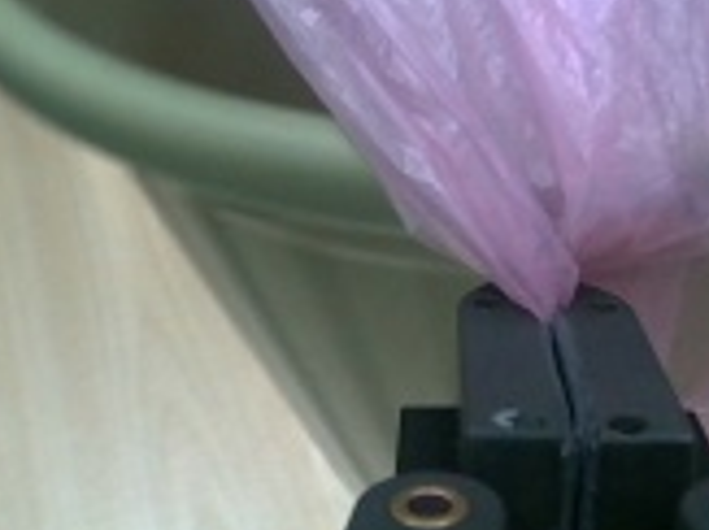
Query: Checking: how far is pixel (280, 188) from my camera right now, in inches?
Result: 3.8 inches
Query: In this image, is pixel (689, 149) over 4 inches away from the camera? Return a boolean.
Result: False
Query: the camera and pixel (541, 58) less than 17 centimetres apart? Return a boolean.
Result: True
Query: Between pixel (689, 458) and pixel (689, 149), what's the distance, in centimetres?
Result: 3.0 centimetres
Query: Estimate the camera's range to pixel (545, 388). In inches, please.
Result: 3.2 inches
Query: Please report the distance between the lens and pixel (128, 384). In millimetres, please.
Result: 329 millimetres
